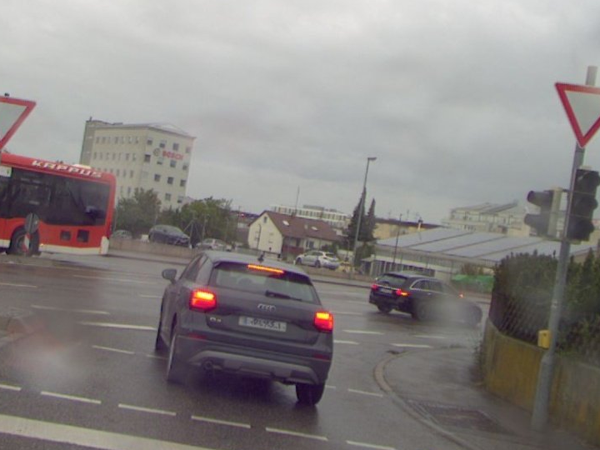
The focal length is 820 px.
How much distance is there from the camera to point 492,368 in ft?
43.8

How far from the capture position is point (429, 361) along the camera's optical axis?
16961 mm

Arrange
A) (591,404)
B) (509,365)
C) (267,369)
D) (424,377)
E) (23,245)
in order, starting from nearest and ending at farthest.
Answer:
(267,369) → (591,404) → (509,365) → (424,377) → (23,245)

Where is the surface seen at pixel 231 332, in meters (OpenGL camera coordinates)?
(-0.74, -1.09, -8.62)

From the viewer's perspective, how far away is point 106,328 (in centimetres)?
1289

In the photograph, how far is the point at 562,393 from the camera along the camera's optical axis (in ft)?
35.6

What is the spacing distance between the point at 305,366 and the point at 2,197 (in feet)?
62.9

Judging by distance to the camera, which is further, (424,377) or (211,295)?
(424,377)

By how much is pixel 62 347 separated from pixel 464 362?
10230 millimetres

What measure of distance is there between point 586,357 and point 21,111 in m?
8.00

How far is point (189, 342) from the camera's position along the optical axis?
8.59m

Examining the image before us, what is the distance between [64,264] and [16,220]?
7.18 feet

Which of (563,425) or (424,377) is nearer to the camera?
(563,425)

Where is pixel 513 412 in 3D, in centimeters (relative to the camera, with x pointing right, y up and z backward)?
(290, -248, -1177)

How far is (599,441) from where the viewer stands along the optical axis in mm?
9798

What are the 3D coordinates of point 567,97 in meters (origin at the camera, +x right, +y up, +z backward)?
(3.17, 1.47, -10.31)

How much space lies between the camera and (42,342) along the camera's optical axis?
1003 centimetres

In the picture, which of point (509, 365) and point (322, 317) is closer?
point (322, 317)

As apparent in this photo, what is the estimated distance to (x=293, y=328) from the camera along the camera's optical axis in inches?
344

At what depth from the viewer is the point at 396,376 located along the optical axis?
44.4ft

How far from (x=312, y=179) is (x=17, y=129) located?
15.2ft

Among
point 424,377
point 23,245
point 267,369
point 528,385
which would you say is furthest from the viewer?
point 23,245

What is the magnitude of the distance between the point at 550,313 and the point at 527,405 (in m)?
1.26
